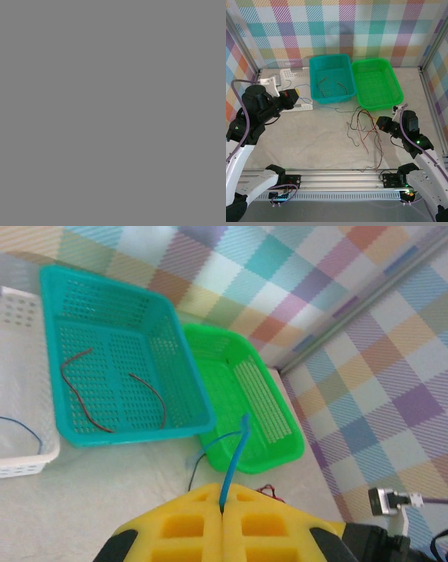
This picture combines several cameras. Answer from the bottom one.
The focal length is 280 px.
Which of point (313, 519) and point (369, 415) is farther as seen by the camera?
point (369, 415)

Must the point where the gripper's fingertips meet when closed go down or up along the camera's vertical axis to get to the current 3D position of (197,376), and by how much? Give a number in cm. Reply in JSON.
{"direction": "up", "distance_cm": 7.3}

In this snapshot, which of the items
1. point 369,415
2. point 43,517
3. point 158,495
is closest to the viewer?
point 43,517

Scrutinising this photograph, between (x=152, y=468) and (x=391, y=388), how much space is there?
679mm

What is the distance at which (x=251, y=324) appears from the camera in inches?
31.67

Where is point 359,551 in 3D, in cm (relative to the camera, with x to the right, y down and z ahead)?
(19.0, 21.4, 37.1)

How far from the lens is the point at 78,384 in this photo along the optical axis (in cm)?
49.7

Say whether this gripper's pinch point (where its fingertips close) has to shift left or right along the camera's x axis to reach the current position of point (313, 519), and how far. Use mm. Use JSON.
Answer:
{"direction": "right", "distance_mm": 22}

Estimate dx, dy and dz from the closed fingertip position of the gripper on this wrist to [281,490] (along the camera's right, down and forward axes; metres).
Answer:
(0.148, 0.199, 0.576)

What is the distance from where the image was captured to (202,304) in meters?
0.689

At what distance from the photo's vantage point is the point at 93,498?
0.416m

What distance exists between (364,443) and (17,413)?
2.761ft

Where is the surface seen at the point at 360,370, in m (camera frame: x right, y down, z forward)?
(0.432, -0.077, 0.842)

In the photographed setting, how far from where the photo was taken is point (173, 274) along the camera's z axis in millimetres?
597

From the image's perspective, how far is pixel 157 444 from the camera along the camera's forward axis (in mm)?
534

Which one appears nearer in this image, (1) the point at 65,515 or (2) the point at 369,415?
(1) the point at 65,515

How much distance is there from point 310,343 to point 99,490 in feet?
2.617

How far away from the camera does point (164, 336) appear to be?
2.021 feet

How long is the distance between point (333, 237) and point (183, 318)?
401mm

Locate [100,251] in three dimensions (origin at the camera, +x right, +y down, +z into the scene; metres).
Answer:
(-0.225, -0.271, 0.514)

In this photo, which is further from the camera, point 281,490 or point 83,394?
point 281,490

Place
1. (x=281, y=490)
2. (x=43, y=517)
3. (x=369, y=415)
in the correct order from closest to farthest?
(x=43, y=517), (x=281, y=490), (x=369, y=415)

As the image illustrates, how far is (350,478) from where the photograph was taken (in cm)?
82.6

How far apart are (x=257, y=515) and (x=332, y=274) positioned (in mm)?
793

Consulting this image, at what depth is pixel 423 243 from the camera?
0.716 metres

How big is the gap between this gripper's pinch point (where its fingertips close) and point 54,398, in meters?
0.343

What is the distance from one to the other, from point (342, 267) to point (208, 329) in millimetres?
390
